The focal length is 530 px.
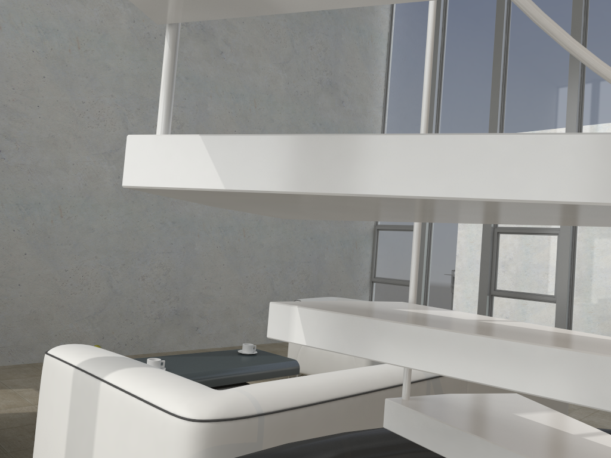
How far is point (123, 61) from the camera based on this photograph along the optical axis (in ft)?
16.3

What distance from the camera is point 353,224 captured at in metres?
7.45

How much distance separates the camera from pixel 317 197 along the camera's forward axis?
531 mm

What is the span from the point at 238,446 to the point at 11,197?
3.85 m

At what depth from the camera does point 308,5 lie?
1.80 feet

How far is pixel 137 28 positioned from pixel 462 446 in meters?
5.10

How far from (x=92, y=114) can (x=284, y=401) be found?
4.12 metres

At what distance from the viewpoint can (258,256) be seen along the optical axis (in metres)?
6.21

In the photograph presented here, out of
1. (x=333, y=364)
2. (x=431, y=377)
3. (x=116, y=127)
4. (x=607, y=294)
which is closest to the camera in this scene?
(x=431, y=377)

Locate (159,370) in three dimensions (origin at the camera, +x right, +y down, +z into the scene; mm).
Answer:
(-431, 415, 1556)

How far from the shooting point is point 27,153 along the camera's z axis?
4390 mm

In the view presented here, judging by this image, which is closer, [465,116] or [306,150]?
[306,150]

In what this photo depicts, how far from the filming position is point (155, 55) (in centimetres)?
521

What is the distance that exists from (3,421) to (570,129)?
5.95 m

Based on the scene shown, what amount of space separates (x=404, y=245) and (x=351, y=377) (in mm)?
5931

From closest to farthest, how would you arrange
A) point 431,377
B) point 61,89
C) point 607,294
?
point 431,377, point 61,89, point 607,294

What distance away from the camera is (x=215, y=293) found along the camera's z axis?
5.78 metres

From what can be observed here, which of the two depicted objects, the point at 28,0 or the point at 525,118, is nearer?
the point at 28,0

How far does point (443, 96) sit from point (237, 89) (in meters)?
2.96

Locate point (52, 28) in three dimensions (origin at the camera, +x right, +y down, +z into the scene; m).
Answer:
(-2.16, -1.71, 4.52)

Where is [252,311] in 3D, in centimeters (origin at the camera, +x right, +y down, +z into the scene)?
(-62, 96, 617)

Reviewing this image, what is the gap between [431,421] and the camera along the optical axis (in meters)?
0.98

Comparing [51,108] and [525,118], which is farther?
[525,118]
